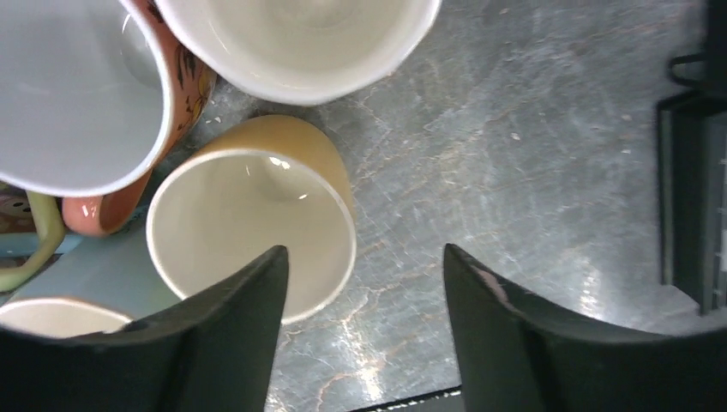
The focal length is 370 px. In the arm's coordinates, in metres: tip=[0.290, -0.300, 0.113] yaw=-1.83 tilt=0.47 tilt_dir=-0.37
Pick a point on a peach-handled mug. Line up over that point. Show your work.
Peach-handled mug: at (255, 196)
Where the gripper would land: (356, 172)
Offset right in the picture ≈ -0.064 m
Offset up in the picture ≈ -0.011 m
Picture right, in the arm's axes = (cos(yaw), sin(yaw)) = (cos(-1.83), sin(-1.83)) = (-0.256, -0.967)
Picture up, in the arm's axes = (-sin(yaw), cos(yaw)) = (0.967, -0.256)
Move = offset right × picture right + offset up × picture up = -0.064 × (-0.256, -0.967) + (-0.011) × (0.967, -0.256) = (0.006, 0.065) m
New position = tip + move = (0.290, -0.300) + (0.006, 0.065) = (0.296, -0.235) m
Distance to move = √(0.006² + 0.065²) = 0.065 m
Lined up before moving (within 0.02 m)? 0.065 ≥ 0.02, so no
